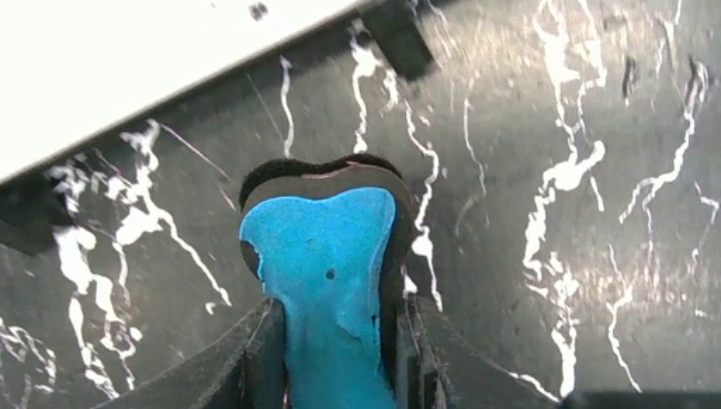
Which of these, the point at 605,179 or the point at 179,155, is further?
the point at 179,155

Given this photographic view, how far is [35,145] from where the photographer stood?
206 mm

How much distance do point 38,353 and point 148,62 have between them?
14.4 cm

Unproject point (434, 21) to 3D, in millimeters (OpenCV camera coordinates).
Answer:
(26, -62, 211)

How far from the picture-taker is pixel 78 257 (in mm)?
246

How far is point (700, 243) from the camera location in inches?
8.05

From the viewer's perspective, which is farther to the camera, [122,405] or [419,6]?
[419,6]

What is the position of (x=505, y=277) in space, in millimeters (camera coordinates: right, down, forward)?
(52, 26, 217)

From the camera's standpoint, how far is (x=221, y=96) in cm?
22.7

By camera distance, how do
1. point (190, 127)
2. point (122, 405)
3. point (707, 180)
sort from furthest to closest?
point (190, 127), point (707, 180), point (122, 405)

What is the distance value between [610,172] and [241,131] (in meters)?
0.13

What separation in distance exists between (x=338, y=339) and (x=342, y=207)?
0.101ft

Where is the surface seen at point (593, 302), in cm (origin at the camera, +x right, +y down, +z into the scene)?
(8.3, 3.5, 21.3)

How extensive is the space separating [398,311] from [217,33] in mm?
102

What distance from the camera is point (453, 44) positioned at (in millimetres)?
211

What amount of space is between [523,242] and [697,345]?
71 mm

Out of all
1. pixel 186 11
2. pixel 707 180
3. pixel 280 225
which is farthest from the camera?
pixel 707 180

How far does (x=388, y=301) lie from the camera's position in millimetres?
127

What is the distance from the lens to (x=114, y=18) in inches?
6.74

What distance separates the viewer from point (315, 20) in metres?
0.19

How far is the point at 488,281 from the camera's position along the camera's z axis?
21.9cm

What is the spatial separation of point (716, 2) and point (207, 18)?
0.521ft

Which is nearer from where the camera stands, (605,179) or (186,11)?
(186,11)
